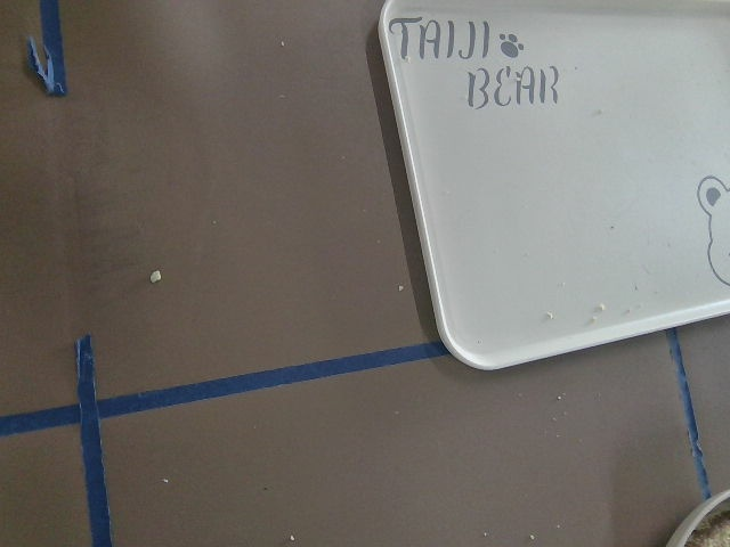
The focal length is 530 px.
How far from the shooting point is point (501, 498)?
1.121 feet

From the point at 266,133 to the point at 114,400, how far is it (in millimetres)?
178

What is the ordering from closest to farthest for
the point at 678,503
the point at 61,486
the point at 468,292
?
the point at 61,486
the point at 468,292
the point at 678,503

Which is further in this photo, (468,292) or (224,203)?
(468,292)

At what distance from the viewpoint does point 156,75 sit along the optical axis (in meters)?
0.315

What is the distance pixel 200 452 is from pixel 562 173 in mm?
311

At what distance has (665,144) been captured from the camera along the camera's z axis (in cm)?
42.9

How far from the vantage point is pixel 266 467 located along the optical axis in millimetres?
301

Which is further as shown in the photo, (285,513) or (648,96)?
(648,96)

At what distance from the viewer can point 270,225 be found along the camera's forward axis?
12.69 inches

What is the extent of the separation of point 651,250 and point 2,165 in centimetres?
43.5

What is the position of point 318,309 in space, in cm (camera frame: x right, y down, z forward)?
(-2.9, 2.0, 32.4)

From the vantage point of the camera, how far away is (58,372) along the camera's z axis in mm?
277

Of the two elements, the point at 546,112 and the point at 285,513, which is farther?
the point at 546,112

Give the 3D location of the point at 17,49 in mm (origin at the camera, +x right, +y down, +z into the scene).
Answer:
(-194, -127, 294)

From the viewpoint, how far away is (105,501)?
27.4cm

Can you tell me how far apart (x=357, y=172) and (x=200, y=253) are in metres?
0.112

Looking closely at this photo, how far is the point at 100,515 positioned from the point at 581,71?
0.439 metres

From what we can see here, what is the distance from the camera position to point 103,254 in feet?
0.957

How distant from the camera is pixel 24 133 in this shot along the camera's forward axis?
289 mm

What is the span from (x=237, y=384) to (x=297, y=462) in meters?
0.057

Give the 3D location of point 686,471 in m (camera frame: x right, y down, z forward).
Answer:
(0.236, 0.144, 0.389)

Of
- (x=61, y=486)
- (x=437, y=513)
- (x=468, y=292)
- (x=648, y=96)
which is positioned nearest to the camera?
(x=61, y=486)
